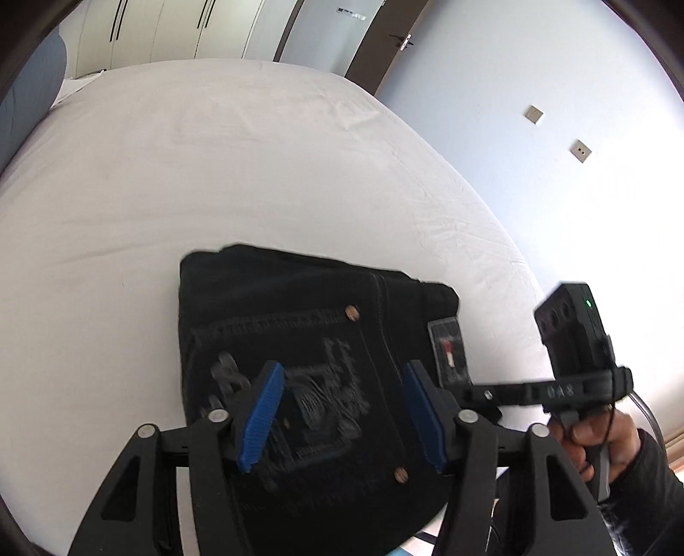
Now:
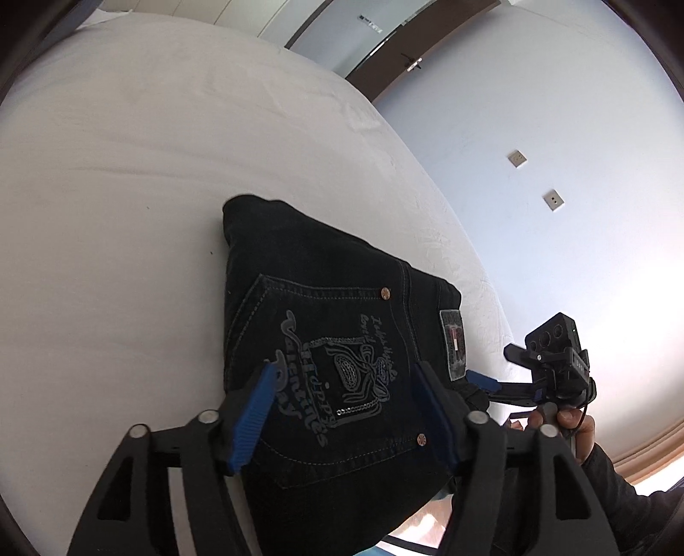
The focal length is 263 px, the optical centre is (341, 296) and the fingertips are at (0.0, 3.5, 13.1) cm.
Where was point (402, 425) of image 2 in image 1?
[376, 463]
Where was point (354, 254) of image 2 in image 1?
[313, 278]
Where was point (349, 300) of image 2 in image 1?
[308, 326]
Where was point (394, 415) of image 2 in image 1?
[366, 451]
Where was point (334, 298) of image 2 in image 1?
[290, 328]
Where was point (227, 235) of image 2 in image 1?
[179, 295]
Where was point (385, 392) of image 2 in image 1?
[355, 427]
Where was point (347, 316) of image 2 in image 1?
[306, 344]
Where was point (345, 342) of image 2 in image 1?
[306, 372]
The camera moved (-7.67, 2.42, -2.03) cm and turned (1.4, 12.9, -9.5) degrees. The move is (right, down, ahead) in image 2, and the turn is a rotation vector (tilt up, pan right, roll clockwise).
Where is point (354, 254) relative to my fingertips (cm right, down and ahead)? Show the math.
Match in image 1: (313, 278)
Lens distortion: small
Corrected for the turn = (313, 278) rotated by (-1.4, -12.9, 9.5) degrees = (254, 274)
Parallax in x = 254 − 354 = -100 px
Pixels from centre = 254 − 341 = -87 px
Depth = (focal length × move right − pixels from centre × move ahead) / parallax = (263 × (-7.67) − (-87) × (-2.03)) / (-100) = (-2017.21 − 176.61) / (-100) = -2193.82 / (-100) = 21.9 cm
Right of the camera = (x − centre x) × depth / focal length = (354 − 341) × 21.9 / 263 = 1.1 cm
Down from the camera = (y − centre y) × depth / focal length = (254 − 296) × 21.9 / 263 = -3.5 cm
From the fingertips = (right, down, depth) − fingertips = (1.1, -3.5, 21.9) − (0.0, 3.5, 13.1) = (1.1, -7.0, 8.8) cm
Is that point where the fingertips would close? no
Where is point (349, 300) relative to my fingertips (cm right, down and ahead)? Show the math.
Match in image 1: (308, 326)
Lens distortion: small
Corrected for the turn = (308, 326) rotated by (-1.4, -12.9, 9.5) degrees = (240, 323)
Parallax in x = 240 − 349 = -109 px
Pixels from centre = 240 − 341 = -101 px
Depth = (focal length × move right − pixels from centre × move ahead) / parallax = (263 × (-7.67) − (-101) × (-2.03)) / (-109) = (-2017.21 − 205.03) / (-109) = -2222.24 / (-109) = 20.4 cm
Right of the camera = (x − centre x) × depth / focal length = (349 − 341) × 20.4 / 263 = 0.6 cm
Down from the camera = (y − centre y) × depth / focal length = (300 − 296) × 20.4 / 263 = 0.3 cm
From the fingertips = (right, down, depth) − fingertips = (0.6, 0.3, 20.4) − (0.0, 3.5, 13.1) = (0.6, -3.2, 7.3) cm
Is that point where the fingertips would close? no
